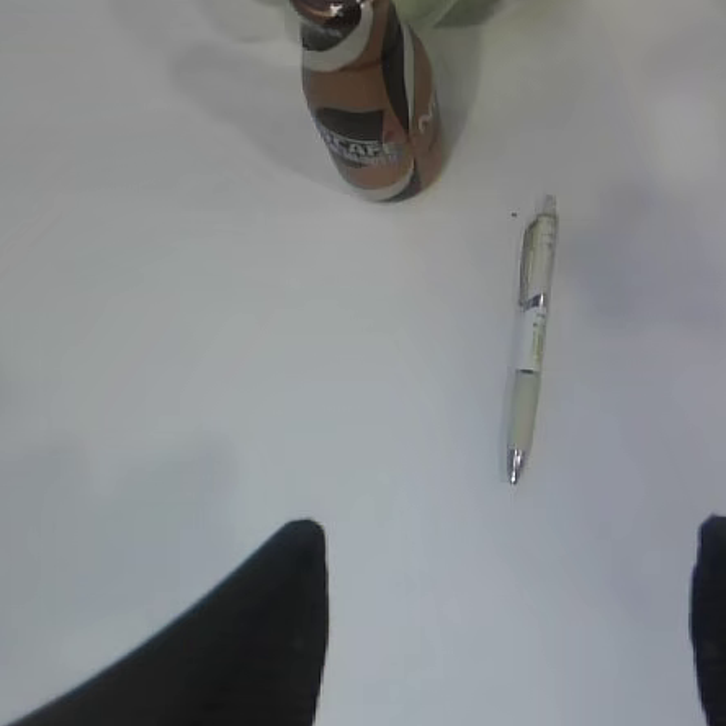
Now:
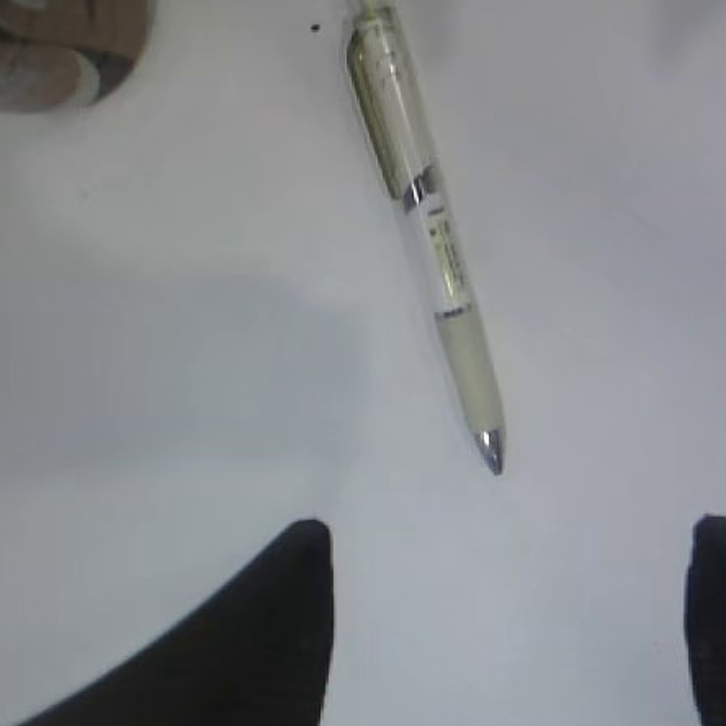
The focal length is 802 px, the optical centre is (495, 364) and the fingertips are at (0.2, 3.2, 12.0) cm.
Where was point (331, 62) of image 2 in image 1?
[514, 234]
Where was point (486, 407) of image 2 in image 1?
[524, 435]
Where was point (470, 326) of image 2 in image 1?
[533, 383]
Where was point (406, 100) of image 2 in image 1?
[548, 258]
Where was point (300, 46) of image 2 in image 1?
[502, 219]
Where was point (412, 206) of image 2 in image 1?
[529, 308]
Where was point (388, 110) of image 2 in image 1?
[536, 259]
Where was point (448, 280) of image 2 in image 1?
[533, 354]
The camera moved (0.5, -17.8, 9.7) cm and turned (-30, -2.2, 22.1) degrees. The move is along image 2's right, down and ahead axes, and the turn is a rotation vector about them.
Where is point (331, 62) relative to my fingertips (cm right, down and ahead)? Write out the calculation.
Match in image 1: (514, 234)
Lens distortion: small
Corrected for the turn = (514, 234) rotated by (30, 2.2, -22.1) degrees = (393, -281)
Parallax in y = -281 - 62 = -343 px
Pixels from centre = -281 - 364 = -645 px
Depth = (focal length * move down - pixels from centre * move ahead) / parallax = (802 * (-17.8) - (-645) * 9.7) / (-343) = (-14275.6 - (-6256.5)) / (-343) = -8019.1 / (-343) = 23.4 cm
Right of the camera = (x - centre x) * depth / focal length = (331 - 495) * 23.4 / 802 = -4.8 cm
Down from the camera = (y - centre y) * depth / focal length = (62 - 364) * 23.4 / 802 = -8.8 cm
Offset = (right, down, depth) - fingertips = (-4.8, -8.8, 23.4) - (0.2, 3.2, 12.0) = (-5.0, -12.0, 11.4) cm
If I closed now, would that point be between the fingertips? no
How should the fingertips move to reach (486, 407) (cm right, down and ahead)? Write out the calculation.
Match in image 1: (524, 435)
Lens distortion: small
Corrected for the turn = (524, 435) rotated by (30, 2.2, -22.1) degrees = (499, -23)
Parallax in y = -23 - 407 = -430 px
Pixels from centre = -23 - 364 = -387 px
Depth = (focal length * move down - pixels from centre * move ahead) / parallax = (802 * (-17.8) - (-387) * 9.7) / (-430) = (-14275.6 - (-3753.9)) / (-430) = -10521.7 / (-430) = 24.5 cm
Right of the camera = (x - centre x) * depth / focal length = (486 - 495) * 24.5 / 802 = -0.3 cm
Down from the camera = (y - centre y) * depth / focal length = (407 - 364) * 24.5 / 802 = 1.3 cm
Offset = (right, down, depth) - fingertips = (-0.3, 1.3, 24.5) - (0.2, 3.2, 12.0) = (-0.5, -1.9, 12.5) cm
If I closed now, would that point be between the fingertips? no
